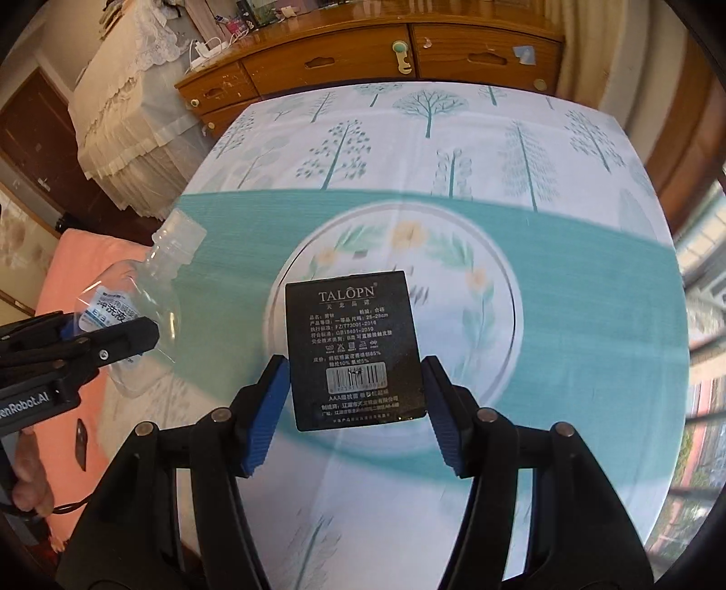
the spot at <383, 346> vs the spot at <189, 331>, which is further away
the spot at <189, 331>
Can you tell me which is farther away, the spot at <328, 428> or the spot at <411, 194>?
the spot at <411, 194>
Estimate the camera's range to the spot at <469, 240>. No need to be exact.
223 mm
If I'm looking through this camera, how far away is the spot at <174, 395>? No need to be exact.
219 mm
